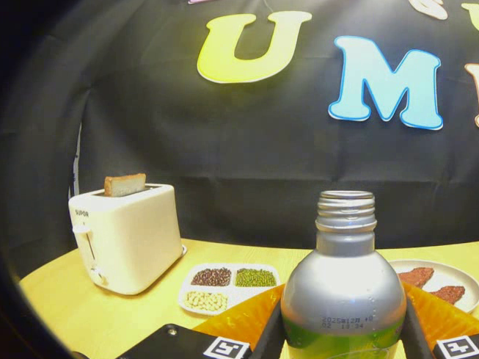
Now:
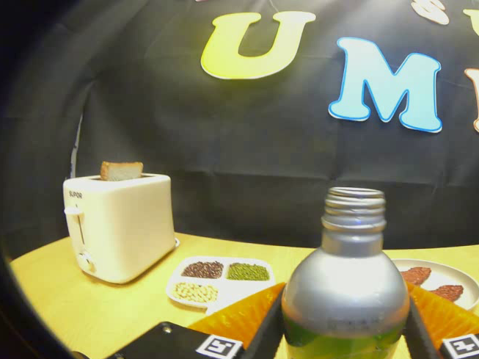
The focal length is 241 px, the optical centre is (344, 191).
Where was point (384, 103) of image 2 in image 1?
[384, 102]
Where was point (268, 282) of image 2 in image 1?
[273, 286]
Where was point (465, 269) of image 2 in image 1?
[467, 268]
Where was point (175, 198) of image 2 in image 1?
[180, 207]
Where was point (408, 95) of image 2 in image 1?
[408, 92]
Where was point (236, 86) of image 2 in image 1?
[234, 90]
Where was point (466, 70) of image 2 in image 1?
[467, 66]
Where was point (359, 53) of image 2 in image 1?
[357, 51]
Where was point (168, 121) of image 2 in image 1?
[168, 128]
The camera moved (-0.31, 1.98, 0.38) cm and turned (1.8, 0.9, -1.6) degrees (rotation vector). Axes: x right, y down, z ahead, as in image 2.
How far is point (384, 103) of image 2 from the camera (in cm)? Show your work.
Match in image 1: (384, 102)
Lens distortion: too large to triangulate
Depth ≈ 56.9 cm
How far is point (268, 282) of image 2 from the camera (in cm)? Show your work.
Match in image 1: (273, 286)
Lens distortion: too large to triangulate
Depth ≈ 25.7 cm
